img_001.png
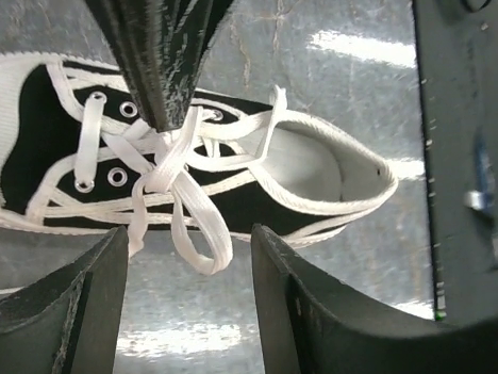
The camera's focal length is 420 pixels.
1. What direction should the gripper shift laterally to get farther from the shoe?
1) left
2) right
2)
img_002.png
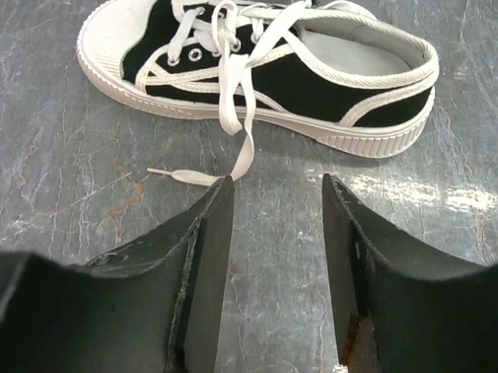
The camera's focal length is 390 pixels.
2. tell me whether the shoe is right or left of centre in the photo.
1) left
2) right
2)
